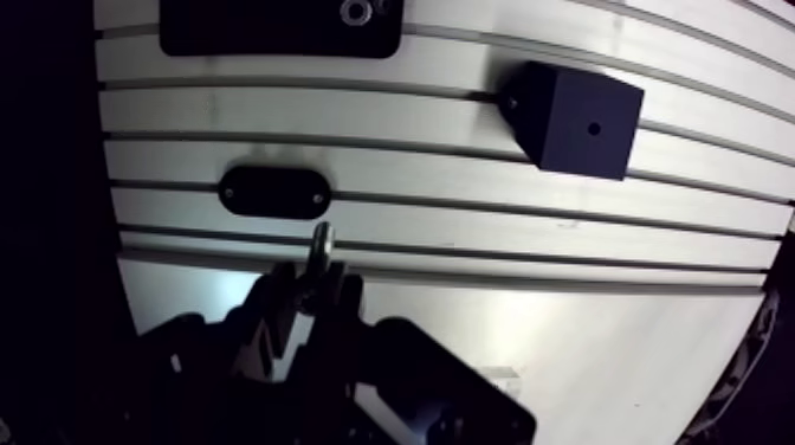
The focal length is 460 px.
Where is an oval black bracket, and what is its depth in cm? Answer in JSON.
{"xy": [271, 192], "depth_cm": 38.4}
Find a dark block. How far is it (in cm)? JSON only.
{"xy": [569, 110], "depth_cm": 29.6}
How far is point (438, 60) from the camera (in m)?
0.348
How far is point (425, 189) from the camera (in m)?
0.402
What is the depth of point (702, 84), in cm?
35.2
